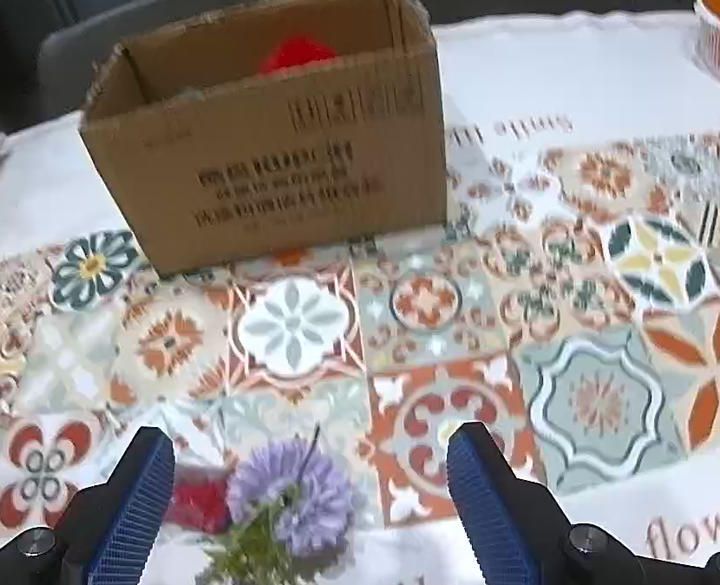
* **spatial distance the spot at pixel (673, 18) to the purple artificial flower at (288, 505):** 79.5 cm
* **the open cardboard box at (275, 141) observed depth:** 32.2 cm
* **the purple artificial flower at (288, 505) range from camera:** 24.2 cm
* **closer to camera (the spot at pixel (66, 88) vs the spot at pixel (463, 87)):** the spot at pixel (463, 87)
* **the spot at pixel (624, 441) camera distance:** 27.7 cm
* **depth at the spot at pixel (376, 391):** 32.3 cm
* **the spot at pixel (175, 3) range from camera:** 61.6 cm
